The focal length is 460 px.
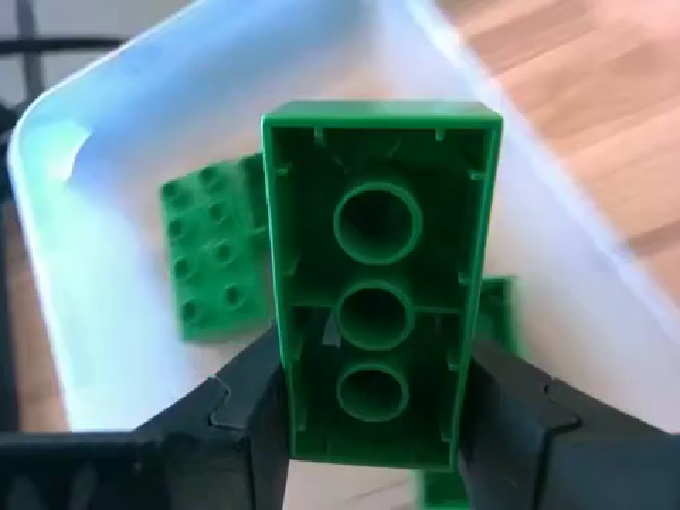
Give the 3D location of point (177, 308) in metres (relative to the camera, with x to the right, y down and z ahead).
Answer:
(-0.060, 0.020, 0.166)

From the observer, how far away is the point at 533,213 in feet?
0.558

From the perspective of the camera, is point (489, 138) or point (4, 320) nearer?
point (489, 138)

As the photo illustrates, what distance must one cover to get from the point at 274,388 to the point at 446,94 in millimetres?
158

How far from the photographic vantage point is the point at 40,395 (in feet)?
0.616

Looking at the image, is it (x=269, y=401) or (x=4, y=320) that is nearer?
(x=269, y=401)

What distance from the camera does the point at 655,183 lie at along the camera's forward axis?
0.165 meters

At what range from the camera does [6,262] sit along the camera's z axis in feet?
0.695

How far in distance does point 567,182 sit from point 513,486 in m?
0.133

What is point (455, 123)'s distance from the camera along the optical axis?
0.065 metres

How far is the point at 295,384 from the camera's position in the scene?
8.1 centimetres

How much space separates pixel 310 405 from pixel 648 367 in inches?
4.70

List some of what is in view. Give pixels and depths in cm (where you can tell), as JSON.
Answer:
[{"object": "clear bin", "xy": [81, 156]}, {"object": "green block", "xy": [381, 255], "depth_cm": 7.3}]

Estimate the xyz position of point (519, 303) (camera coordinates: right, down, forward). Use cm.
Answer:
(6.2, 1.7, 16.1)

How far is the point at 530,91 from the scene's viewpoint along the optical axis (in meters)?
0.185

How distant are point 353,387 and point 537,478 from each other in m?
0.035

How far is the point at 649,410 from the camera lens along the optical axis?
144mm
